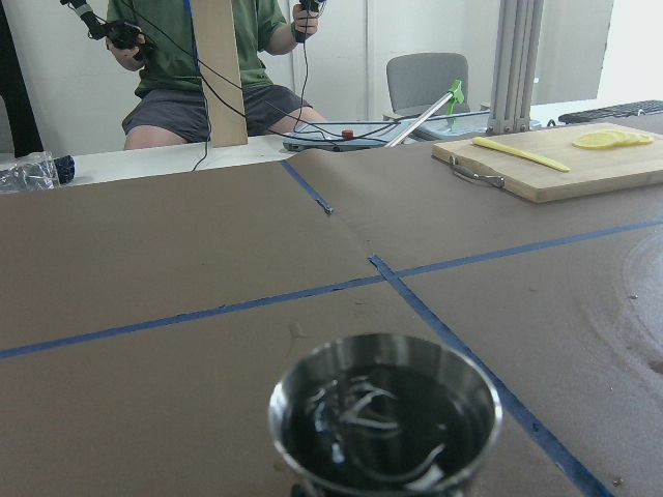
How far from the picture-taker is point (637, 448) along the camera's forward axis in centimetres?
22.8

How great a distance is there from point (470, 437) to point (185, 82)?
5.230ft

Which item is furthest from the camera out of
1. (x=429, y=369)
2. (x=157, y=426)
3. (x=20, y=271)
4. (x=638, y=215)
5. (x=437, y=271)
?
(x=638, y=215)

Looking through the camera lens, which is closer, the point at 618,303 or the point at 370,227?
the point at 618,303

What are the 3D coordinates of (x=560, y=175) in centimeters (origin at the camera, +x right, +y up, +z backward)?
(26.3, 8.7, -55.3)

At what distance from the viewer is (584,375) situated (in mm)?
276

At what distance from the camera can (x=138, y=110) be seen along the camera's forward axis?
4.868ft

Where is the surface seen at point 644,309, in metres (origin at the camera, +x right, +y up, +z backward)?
(0.218, -0.040, -0.334)

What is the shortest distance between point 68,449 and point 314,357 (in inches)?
5.29

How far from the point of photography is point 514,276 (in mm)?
382

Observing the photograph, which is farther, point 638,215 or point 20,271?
point 638,215

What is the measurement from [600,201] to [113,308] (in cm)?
49.3

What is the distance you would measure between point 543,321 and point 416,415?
0.150 metres

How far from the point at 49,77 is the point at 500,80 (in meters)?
2.165

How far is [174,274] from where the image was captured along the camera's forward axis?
0.412 meters

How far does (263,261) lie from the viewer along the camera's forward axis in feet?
1.400

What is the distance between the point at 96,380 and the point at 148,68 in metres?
1.544

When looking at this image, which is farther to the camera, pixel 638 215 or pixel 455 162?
pixel 455 162

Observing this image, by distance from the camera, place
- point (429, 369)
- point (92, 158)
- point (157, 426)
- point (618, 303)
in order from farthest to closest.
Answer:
point (92, 158)
point (618, 303)
point (157, 426)
point (429, 369)

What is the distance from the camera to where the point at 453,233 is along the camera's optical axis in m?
0.461

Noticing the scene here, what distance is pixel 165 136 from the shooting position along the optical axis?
1.405 meters

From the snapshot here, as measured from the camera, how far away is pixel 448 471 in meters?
0.205

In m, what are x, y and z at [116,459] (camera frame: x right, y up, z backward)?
(-0.106, -0.103, -0.237)
